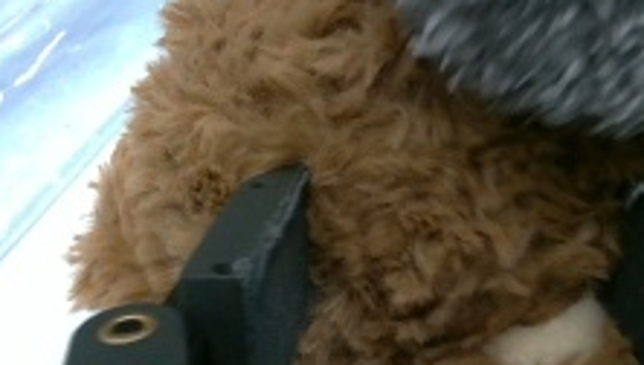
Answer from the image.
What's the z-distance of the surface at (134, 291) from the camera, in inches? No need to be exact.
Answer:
4
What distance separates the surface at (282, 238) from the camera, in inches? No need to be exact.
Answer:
3
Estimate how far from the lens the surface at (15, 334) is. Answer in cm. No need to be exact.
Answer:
21
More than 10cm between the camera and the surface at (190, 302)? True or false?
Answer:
false
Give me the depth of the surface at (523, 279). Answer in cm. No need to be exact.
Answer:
9
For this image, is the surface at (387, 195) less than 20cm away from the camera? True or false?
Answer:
true
